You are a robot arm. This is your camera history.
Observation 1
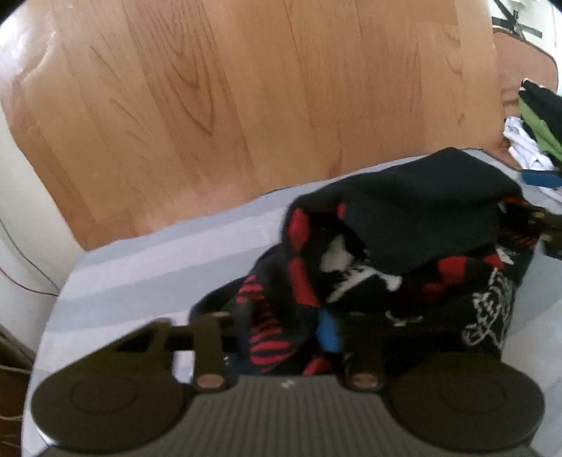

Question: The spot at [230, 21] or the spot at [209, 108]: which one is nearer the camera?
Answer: The spot at [230, 21] is nearer the lens.

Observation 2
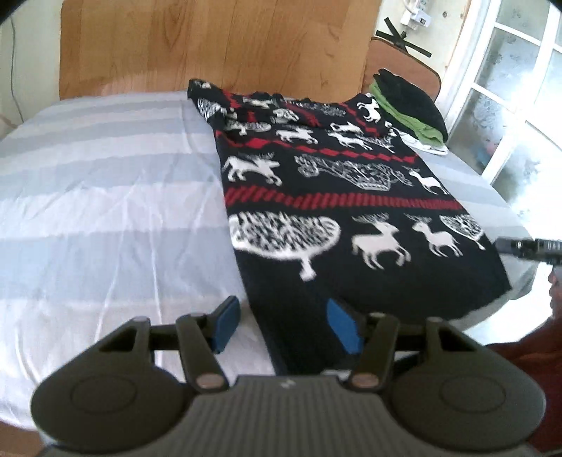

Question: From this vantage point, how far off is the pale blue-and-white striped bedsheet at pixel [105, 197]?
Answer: It's 198 mm away.

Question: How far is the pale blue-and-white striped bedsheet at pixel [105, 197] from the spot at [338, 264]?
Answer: About 215 mm apart.

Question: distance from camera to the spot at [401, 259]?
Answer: That's 215 mm.

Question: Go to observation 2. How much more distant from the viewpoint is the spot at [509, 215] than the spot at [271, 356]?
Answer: It's 255 mm farther away.

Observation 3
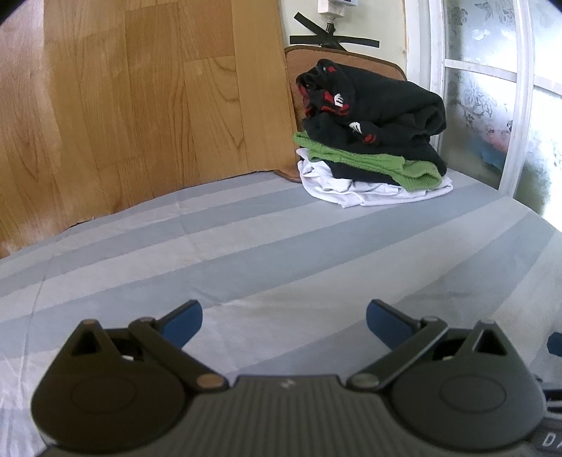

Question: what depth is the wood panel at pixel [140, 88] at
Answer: Approximately 303 mm.

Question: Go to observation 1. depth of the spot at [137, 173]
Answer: I'd estimate 335 mm.

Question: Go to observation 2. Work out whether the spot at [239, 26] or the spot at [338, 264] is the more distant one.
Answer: The more distant is the spot at [239, 26].

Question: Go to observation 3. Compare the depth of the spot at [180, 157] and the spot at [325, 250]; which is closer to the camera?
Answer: That's the spot at [325, 250].

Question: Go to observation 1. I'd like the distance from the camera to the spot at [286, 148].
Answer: 355 mm or so.

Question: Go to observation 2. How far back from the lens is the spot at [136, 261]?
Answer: Its depth is about 163 mm.

